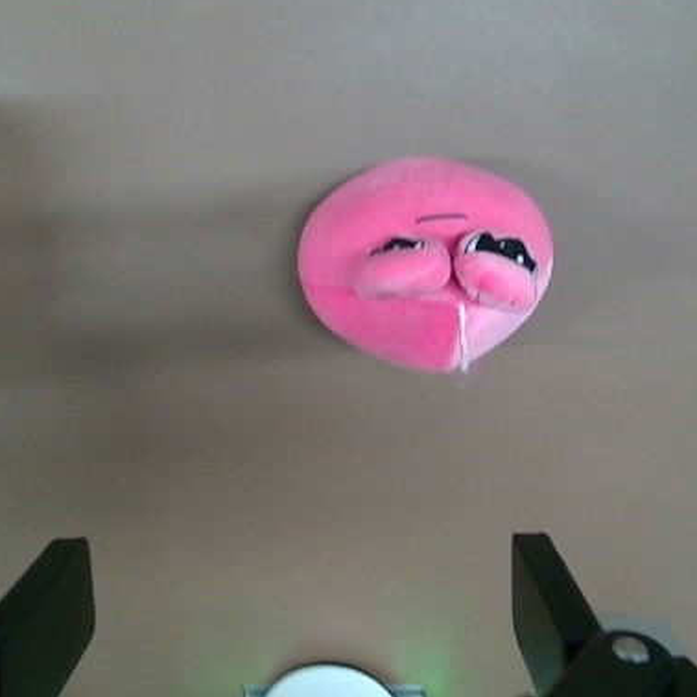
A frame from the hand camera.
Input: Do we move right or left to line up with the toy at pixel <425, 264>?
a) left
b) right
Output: b
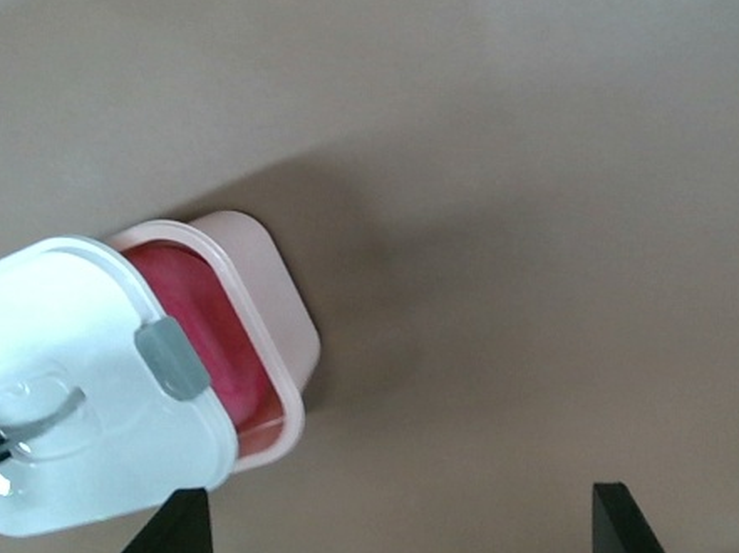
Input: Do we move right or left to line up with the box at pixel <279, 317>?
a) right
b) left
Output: b
